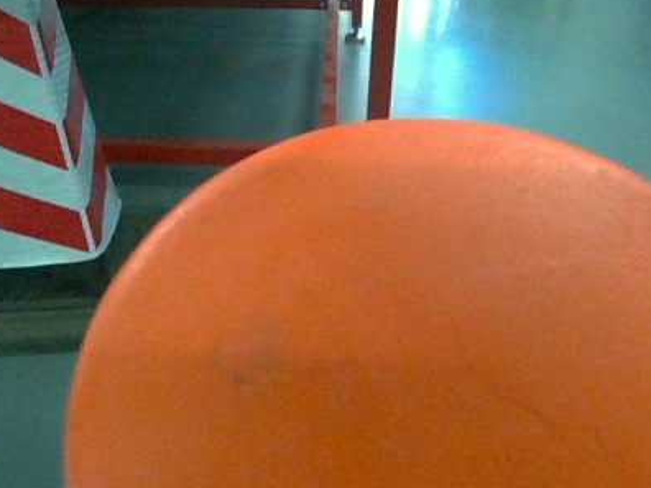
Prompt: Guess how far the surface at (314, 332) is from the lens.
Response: 3.3 inches

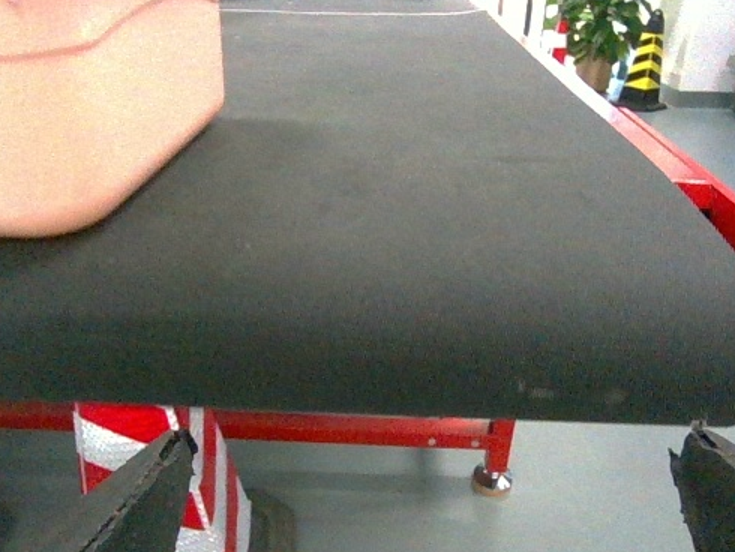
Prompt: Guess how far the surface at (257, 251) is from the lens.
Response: 13.1 inches

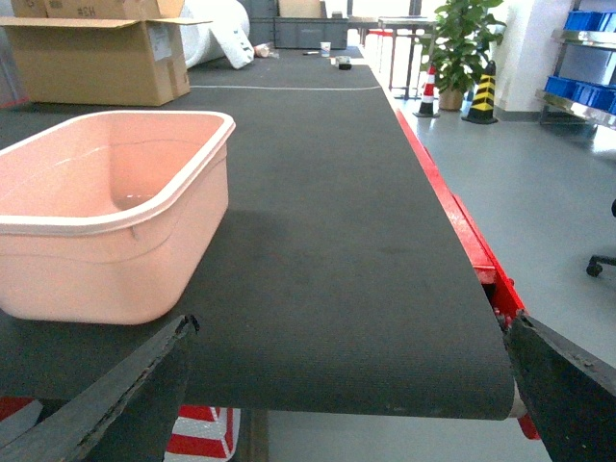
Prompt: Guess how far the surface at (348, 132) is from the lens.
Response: 40.2 inches

